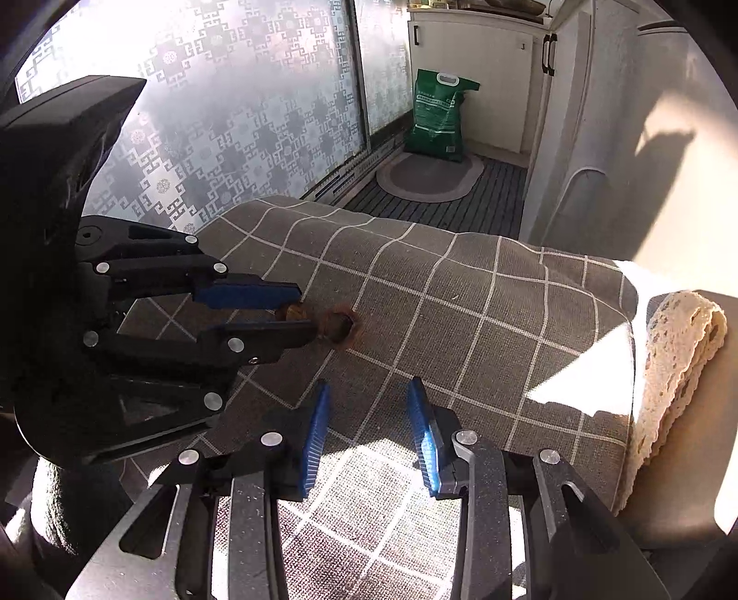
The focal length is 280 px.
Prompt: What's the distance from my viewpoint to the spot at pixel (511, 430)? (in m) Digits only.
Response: 0.11

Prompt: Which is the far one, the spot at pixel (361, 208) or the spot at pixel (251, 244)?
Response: spot at pixel (361, 208)

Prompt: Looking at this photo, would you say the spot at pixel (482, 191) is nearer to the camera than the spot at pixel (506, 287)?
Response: no

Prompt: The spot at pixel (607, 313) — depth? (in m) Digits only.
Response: 0.12

